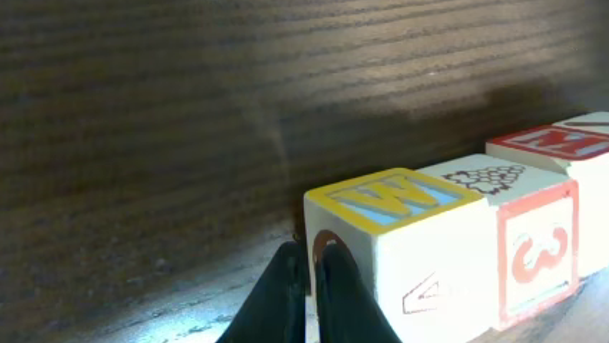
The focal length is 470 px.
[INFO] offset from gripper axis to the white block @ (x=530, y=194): Right: 50 millimetres, up: 8 millimetres
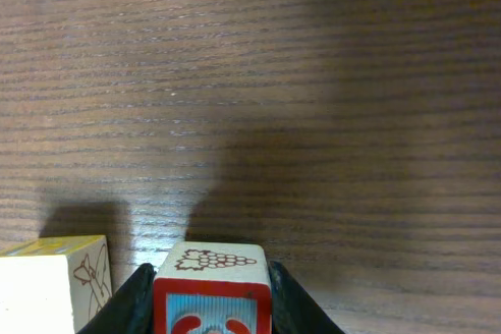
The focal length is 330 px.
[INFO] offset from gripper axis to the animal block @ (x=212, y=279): Right: 2 millimetres, up: 18 millimetres
